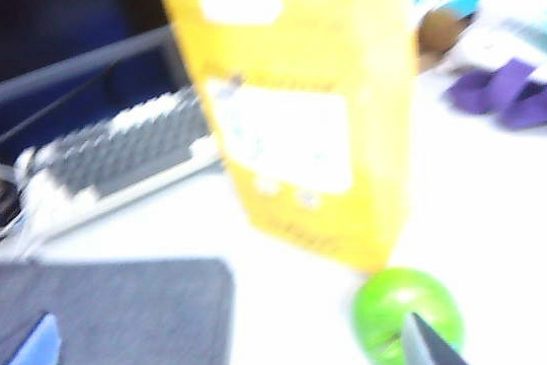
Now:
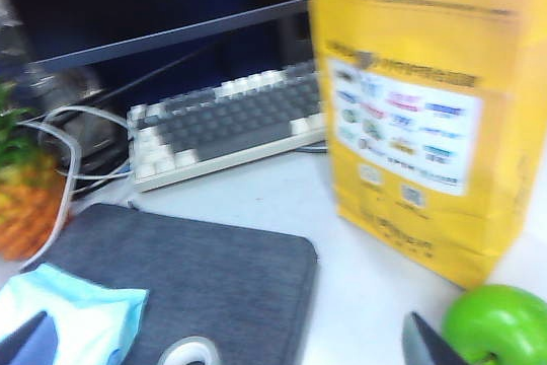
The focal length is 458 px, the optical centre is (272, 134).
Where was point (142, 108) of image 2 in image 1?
[30, 154]
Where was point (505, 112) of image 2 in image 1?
[366, 108]
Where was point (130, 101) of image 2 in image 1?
[16, 148]
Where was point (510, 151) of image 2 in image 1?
[378, 142]
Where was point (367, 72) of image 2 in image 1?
[241, 89]
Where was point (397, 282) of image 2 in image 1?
[309, 281]
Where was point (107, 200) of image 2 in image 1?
[3, 258]
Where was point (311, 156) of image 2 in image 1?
[215, 175]
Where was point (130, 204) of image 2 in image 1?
[28, 259]
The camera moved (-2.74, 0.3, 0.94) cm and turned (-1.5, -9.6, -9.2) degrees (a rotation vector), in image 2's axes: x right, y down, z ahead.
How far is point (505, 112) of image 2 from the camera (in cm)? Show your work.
Same point in image 1: (366, 108)
Lens distortion: small
With the camera's turn undone = (366, 108) rotated by (1.5, 9.6, 9.2) degrees = (454, 117)
Shift in x = 454 − 505 = -51 px
Pixels from centre = 454 − 272 = 182 px
Depth = (focal length × move right − pixels from centre × move ahead) / shift = (458 × (-2.74) − 182 × 0.94) / (-51) = (-1254.92 − 171.08) / (-51) = -1426 / (-51) = 28.0 cm
